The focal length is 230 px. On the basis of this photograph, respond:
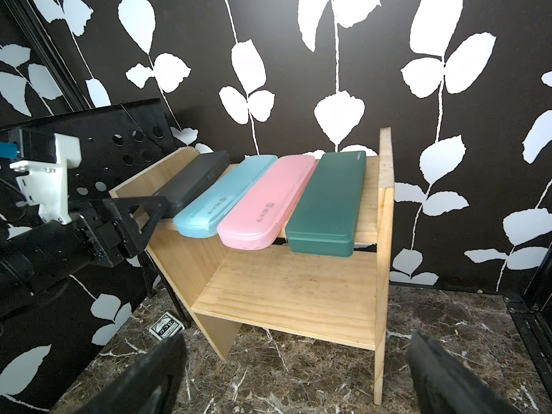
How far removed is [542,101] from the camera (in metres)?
0.38

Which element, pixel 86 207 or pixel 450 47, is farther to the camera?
pixel 450 47

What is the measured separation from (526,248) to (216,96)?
2.679 feet

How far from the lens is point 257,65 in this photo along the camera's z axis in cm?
51.2

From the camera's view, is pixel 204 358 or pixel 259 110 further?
pixel 204 358

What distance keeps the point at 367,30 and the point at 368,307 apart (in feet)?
1.53

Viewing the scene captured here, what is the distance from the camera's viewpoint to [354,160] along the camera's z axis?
0.33 metres

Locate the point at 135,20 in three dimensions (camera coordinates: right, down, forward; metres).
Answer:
(-0.310, -0.388, 0.553)

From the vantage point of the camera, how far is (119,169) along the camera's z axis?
0.57 metres

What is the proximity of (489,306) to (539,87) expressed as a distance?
47.6 centimetres

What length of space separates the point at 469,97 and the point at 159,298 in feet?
3.33

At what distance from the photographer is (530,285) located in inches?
21.27

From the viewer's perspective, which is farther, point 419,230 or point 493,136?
point 419,230

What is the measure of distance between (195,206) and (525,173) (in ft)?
2.08

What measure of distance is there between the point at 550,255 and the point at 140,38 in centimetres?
105.3

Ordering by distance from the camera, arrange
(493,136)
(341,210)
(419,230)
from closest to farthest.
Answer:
(341,210), (493,136), (419,230)

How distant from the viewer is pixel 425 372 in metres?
0.08

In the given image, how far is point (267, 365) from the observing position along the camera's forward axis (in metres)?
0.58

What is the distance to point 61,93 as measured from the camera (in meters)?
0.70

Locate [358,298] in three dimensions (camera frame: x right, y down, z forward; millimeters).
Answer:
(158, 161, 423)

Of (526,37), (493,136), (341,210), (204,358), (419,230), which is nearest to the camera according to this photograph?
(341,210)

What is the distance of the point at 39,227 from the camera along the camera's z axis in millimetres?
262

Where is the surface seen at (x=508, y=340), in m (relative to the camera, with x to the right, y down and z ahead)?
(0.533, 0.284, 0.482)
